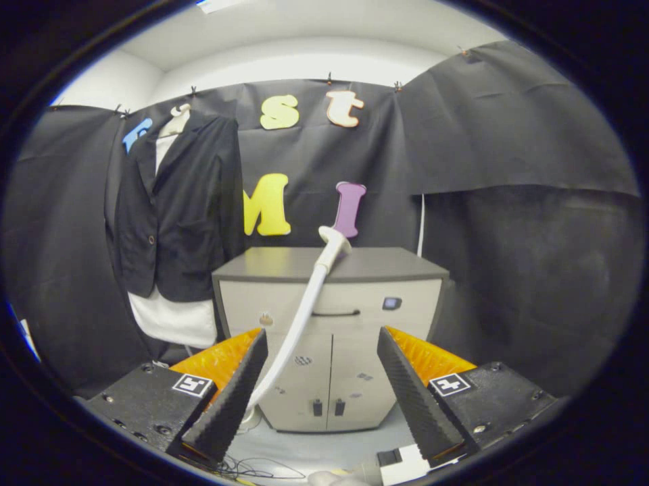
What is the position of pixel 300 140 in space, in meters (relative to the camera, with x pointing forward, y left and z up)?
(0.946, 0.117, 0.576)

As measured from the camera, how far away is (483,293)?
0.589m

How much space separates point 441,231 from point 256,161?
3.003ft

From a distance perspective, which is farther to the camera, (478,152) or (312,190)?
(312,190)

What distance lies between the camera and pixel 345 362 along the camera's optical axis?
473mm

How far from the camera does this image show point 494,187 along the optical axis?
1.654 feet

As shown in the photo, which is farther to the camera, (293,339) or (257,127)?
(257,127)

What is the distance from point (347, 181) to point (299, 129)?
389mm

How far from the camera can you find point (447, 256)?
801 mm

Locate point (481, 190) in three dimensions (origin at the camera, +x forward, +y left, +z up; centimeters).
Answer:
(56.8, -52.2, 20.4)

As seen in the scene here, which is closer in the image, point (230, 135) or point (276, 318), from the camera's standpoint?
point (276, 318)

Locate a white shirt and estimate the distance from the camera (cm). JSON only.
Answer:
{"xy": [178, 318], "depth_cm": 47.4}

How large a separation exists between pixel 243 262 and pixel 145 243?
32.1cm

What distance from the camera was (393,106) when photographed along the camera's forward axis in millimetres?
846

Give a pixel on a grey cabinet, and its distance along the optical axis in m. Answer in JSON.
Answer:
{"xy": [330, 337], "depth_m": 0.451}

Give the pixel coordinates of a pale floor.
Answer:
(320, 449)

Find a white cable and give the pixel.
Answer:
[421, 223]

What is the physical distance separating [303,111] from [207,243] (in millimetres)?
897

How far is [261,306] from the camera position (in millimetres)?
426

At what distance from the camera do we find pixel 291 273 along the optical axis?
431mm

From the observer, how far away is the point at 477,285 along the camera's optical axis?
2.031ft
